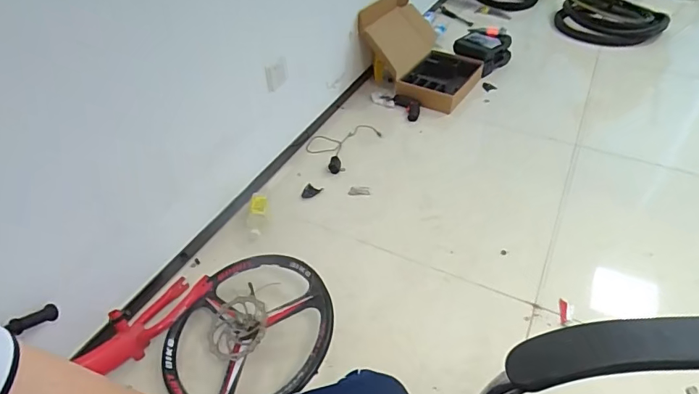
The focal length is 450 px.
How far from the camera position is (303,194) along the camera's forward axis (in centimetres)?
151.0

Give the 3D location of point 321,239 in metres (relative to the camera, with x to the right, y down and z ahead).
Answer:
(-0.086, 0.134, 1.408)

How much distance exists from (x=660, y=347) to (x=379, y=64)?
1.771 metres

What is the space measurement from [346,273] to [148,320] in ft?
1.674

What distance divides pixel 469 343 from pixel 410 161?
0.791 metres

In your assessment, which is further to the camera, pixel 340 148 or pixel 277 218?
pixel 340 148

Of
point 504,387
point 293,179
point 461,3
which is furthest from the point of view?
point 461,3

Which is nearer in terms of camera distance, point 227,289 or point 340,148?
point 227,289

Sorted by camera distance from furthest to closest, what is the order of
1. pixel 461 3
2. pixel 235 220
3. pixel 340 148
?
pixel 461 3 > pixel 340 148 > pixel 235 220

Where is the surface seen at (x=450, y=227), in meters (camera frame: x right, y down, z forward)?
(0.324, 0.097, 1.437)

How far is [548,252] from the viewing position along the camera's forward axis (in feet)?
4.406

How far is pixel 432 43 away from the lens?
228.6 centimetres

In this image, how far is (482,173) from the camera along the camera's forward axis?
1586 millimetres

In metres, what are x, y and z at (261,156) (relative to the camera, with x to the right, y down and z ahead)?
(-0.343, -0.159, 1.772)

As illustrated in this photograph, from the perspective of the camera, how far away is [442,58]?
2.128m

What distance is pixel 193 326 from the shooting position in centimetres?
110.8

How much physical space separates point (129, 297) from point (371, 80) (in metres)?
1.401

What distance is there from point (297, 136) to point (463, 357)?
3.357 ft

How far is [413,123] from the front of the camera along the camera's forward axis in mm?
1852

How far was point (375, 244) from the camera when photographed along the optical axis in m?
1.405

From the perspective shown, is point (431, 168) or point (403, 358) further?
point (431, 168)

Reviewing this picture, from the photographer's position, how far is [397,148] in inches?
67.38

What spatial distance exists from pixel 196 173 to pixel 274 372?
1.767 feet
